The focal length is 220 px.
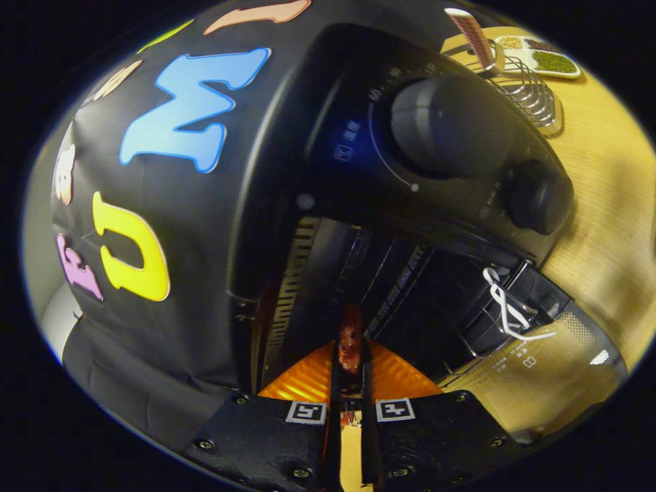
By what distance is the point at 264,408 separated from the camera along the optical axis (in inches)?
2.20

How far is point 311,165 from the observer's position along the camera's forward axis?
2.19 inches

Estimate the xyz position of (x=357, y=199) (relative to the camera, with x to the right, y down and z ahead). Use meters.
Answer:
(0.009, -0.015, 0.062)

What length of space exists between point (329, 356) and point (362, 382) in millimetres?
27

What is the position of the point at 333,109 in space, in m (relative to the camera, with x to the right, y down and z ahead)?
(0.001, -0.042, 0.048)

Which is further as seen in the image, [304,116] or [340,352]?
[340,352]

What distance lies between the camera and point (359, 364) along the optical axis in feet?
0.31

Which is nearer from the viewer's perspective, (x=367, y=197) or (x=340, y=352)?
(x=367, y=197)

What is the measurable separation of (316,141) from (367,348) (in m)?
0.12

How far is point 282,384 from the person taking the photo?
0.08m

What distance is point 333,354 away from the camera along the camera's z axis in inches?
4.32

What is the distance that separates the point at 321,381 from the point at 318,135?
11.0 centimetres

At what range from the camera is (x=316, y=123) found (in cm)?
5.0

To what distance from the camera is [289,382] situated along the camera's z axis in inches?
3.26

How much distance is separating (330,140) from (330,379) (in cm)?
10.9

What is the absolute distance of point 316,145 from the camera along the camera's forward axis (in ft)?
0.17
